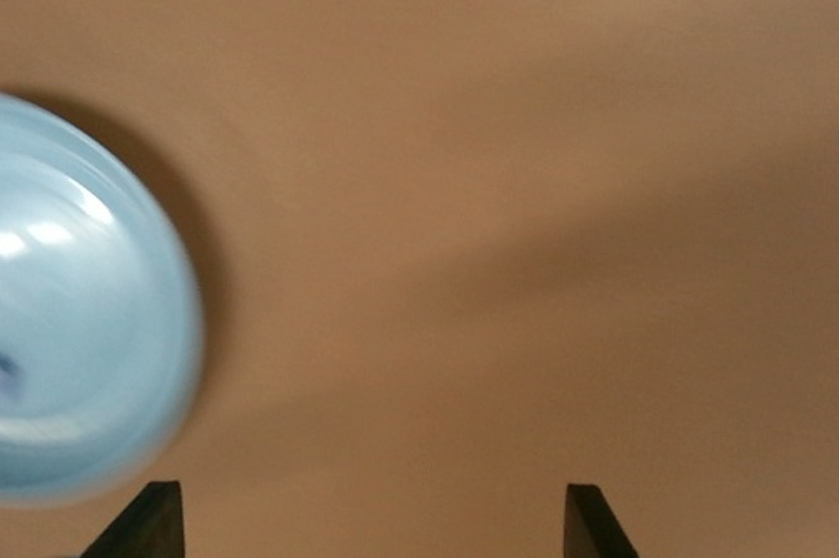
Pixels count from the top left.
Under 60 centimetres from my fingertips to the blue plate at column 39, row 308? True or false? true
